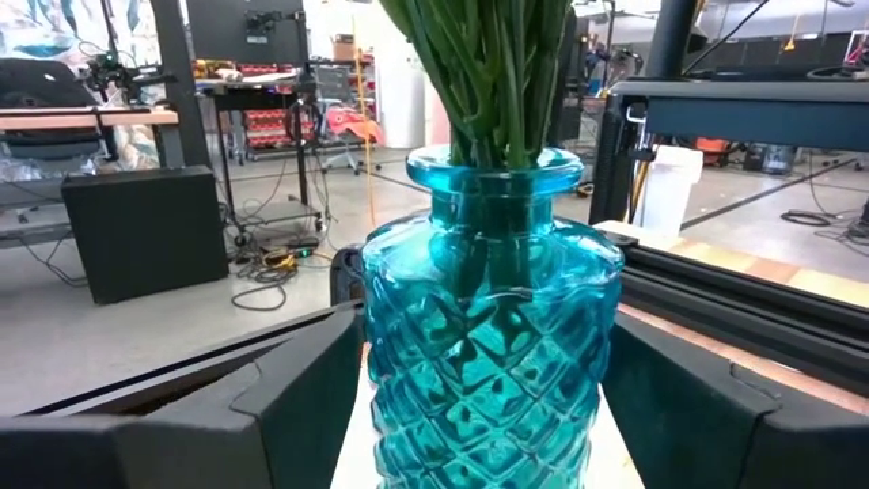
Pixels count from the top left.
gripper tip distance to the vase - 0.032 m
